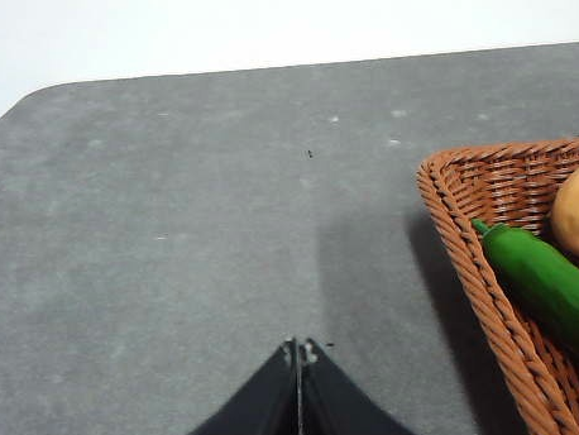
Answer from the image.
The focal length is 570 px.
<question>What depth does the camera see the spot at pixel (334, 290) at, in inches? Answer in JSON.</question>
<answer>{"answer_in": 13.4}</answer>
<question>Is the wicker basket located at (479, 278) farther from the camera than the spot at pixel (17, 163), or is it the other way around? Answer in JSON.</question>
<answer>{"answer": "spot at pixel (17, 163)"}</answer>
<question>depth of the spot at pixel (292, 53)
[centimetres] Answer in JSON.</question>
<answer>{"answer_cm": 74.2}</answer>
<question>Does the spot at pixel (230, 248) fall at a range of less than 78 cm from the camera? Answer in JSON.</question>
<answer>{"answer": true}</answer>
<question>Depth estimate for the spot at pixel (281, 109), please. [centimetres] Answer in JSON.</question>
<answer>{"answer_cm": 61.8}</answer>
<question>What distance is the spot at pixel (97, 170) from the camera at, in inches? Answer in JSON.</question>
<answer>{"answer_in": 20.3}</answer>
